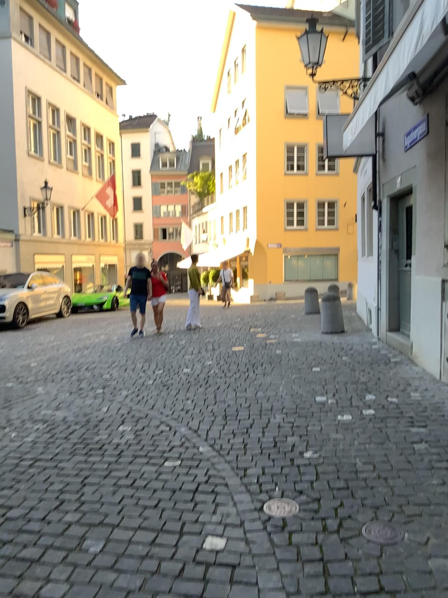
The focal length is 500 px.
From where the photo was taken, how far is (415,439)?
3.32 metres

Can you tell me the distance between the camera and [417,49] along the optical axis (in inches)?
106

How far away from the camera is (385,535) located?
224 centimetres

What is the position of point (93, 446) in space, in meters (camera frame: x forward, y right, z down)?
(3.42, -0.89, 1.06)

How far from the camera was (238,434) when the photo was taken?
11.9 feet

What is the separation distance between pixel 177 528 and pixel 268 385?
2.67m

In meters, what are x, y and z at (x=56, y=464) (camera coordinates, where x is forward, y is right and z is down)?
(3.10, -1.04, 1.07)

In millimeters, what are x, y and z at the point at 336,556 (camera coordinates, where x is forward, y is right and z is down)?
(2119, 481, 1121)

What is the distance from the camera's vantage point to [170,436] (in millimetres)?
3607

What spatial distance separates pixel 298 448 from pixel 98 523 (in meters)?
1.43

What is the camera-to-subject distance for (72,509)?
8.30 ft

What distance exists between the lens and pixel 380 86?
3.73 meters

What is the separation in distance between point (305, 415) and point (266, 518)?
1.58 meters

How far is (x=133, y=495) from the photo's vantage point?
2686 millimetres

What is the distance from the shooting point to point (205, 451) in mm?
3336

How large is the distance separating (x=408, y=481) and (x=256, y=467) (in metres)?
0.88
